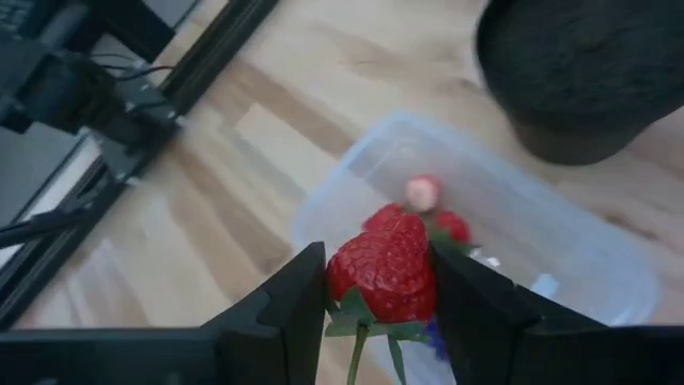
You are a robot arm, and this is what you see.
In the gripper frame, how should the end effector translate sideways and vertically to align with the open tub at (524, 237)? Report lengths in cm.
Right by 12.0cm; down by 6.2cm.
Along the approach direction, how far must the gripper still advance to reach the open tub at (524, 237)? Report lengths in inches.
5.0in.
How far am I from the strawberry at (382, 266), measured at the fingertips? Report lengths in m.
0.019m.
